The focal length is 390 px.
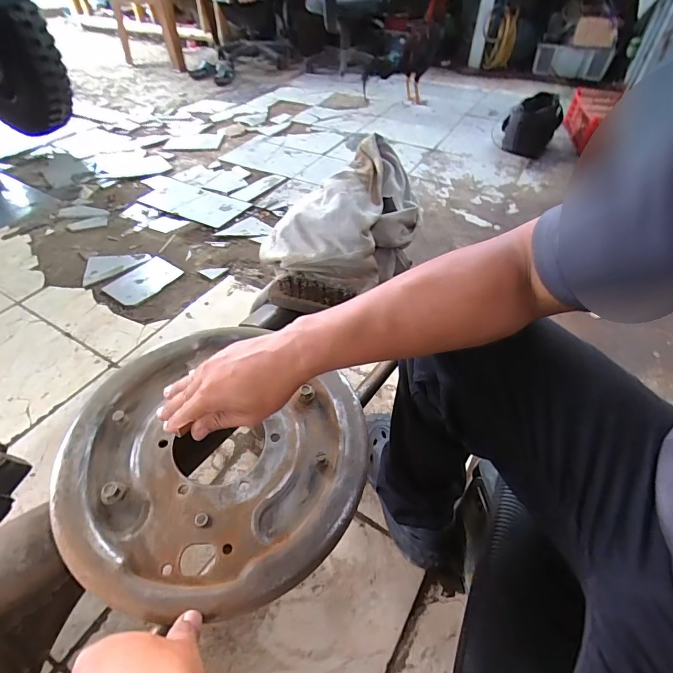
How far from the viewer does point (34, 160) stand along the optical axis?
146.9 centimetres

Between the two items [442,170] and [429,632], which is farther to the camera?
[442,170]

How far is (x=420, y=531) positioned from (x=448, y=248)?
84.0cm

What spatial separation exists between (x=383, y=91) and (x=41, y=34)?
123.3 cm

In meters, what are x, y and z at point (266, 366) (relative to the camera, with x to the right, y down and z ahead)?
(-0.059, 0.025, 0.331)

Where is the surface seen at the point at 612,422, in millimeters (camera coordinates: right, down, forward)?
(253, 79, 360)

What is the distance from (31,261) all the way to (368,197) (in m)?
1.068

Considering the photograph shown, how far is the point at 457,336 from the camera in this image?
338mm

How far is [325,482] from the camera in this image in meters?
0.391

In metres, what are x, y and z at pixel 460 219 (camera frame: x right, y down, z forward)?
(0.391, -0.368, 1.236)

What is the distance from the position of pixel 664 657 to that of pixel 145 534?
1.301 ft

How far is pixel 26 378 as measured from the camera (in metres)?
0.866

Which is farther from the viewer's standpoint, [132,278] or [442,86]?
[442,86]

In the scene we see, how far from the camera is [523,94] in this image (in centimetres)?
155.5

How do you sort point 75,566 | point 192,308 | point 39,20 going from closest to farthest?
point 75,566, point 192,308, point 39,20

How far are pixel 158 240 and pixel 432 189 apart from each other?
91.8 cm

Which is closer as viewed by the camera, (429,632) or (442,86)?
(429,632)

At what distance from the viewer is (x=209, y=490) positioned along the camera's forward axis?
37.6 cm

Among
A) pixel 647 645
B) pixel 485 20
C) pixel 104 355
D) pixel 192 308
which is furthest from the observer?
pixel 485 20

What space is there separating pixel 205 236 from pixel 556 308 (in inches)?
44.74

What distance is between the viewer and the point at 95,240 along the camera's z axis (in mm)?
1193

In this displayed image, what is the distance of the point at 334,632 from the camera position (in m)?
0.582

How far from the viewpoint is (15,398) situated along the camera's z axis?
0.830m
